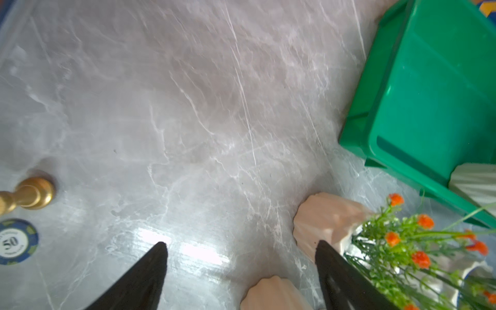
Distance from the fingertips to the green storage box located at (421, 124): 377 millimetres.
The orange flower located at (421, 258) lies to the gripper's right.
In the wrist camera image, the vertical offset of the orange flower located at (421, 258) from the gripper's pointing line is 14 millimetres down.
